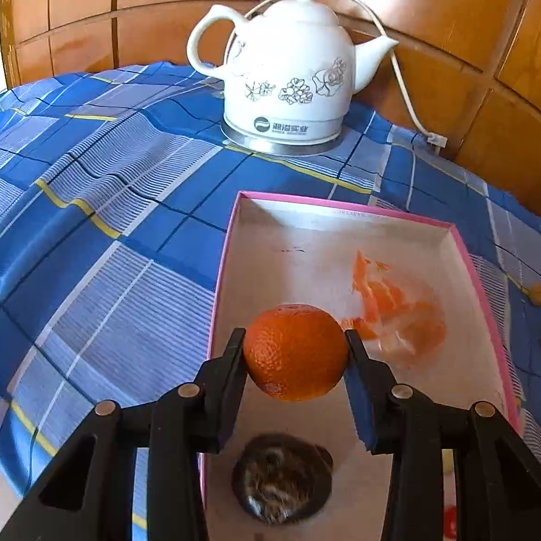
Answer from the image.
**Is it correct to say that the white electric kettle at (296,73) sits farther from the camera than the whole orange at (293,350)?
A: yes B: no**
A

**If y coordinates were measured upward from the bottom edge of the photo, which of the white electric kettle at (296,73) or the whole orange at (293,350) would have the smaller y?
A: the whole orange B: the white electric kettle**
A

